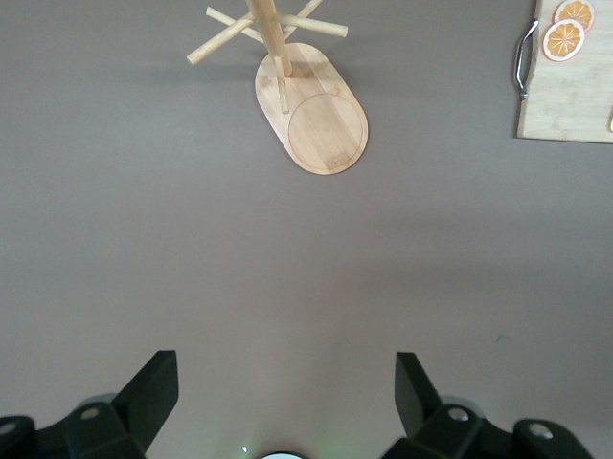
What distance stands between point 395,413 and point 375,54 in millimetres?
633

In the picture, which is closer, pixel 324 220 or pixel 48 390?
pixel 324 220

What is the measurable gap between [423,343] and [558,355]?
0.25m

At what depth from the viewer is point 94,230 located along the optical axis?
0.64 m

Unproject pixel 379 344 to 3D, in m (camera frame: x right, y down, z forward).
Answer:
(0.127, 0.201, 0.669)

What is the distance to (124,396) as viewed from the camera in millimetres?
116

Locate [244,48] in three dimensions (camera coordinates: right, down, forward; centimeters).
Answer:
(-10.3, -29.5, 58.7)

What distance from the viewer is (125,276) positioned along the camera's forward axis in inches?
25.85

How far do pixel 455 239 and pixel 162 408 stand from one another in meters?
0.58

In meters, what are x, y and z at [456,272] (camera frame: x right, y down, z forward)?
(0.255, 0.067, 0.643)

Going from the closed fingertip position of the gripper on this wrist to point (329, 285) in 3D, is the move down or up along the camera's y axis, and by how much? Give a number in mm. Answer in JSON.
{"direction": "down", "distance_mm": 29}

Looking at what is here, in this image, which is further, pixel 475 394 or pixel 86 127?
pixel 475 394

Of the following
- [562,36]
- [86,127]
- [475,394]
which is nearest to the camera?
[562,36]

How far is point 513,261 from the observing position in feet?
2.09

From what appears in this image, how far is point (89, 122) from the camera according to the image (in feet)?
2.01

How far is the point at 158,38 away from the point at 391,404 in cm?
75.0

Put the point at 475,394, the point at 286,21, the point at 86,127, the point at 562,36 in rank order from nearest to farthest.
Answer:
the point at 286,21 < the point at 562,36 < the point at 86,127 < the point at 475,394

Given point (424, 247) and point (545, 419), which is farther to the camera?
point (545, 419)

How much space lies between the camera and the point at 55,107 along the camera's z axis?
609mm

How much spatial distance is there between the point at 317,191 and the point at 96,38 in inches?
16.99

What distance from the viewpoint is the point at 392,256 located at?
64.1 cm

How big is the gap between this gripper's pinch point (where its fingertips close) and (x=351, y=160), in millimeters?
483

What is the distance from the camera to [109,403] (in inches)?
4.60

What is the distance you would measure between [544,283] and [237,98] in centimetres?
61.2

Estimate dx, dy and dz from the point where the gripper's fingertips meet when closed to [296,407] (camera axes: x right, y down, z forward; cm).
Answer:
(-1.4, 26.6, 53.0)

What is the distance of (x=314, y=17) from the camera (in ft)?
1.90

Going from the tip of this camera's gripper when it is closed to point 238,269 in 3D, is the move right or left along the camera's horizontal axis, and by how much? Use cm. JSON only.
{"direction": "left", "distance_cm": 11.5}
